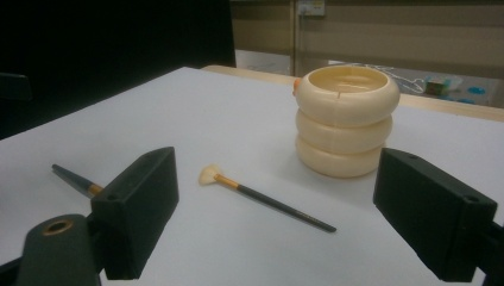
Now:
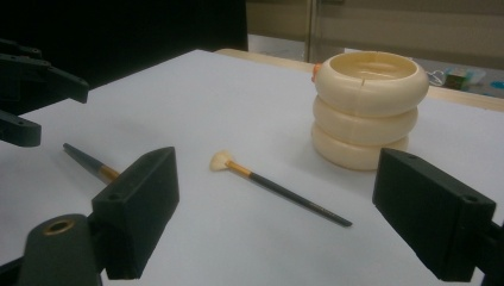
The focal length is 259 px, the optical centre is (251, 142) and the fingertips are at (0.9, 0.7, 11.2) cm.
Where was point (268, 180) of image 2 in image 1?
[255, 191]
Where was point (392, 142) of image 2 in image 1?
[371, 149]
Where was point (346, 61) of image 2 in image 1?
[324, 75]
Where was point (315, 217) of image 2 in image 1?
[301, 225]
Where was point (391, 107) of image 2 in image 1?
[366, 117]
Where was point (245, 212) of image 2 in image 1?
[234, 223]
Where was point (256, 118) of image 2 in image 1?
[243, 132]
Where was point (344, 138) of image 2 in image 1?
[325, 148]
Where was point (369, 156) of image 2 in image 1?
[349, 164]
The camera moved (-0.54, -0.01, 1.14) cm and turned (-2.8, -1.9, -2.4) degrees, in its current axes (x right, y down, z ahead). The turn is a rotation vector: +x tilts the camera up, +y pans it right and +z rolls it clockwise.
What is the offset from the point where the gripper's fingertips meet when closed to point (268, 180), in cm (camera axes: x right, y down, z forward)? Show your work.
Match in image 1: (255, 191)
Lens distortion: small
Without the rotation = (255, 191) rotated by (2.8, 1.9, 2.4) degrees = (262, 178)
Disparity in x = 262 - 268 = -6 px, too small to triangulate
Estimated depth: about 26.7 cm
Right of the camera = (x - centre x) * depth / focal length = (268 - 251) * 26.7 / 259 = 1.8 cm
Down from the camera = (y - centre y) * depth / focal length = (180 - 142) * 26.7 / 259 = 3.9 cm
Offset = (right, down, depth) - fingertips = (1.8, 3.9, 26.7) - (0.9, 0.7, 11.2) = (0.9, 3.2, 15.5) cm
If I closed now, would that point be between the fingertips? no
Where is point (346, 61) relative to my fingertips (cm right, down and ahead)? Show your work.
Match in image 1: (324, 75)
Lens distortion: small
Without the rotation = (324, 75) rotated by (2.8, 1.9, 2.4) degrees = (338, 64)
Disparity in x = 338 - 346 = -8 px, too small to triangulate
Estimated depth: about 28.6 cm
Right of the camera = (x - centre x) * depth / focal length = (346 - 251) * 28.6 / 259 = 10.5 cm
Down from the camera = (y - centre y) * depth / focal length = (61 - 142) * 28.6 / 259 = -8.9 cm
Offset = (right, down, depth) - fingertips = (10.5, -8.9, 28.6) - (0.9, 0.7, 11.2) = (9.6, -9.6, 17.4) cm
If I closed now, would that point be between the fingertips? no
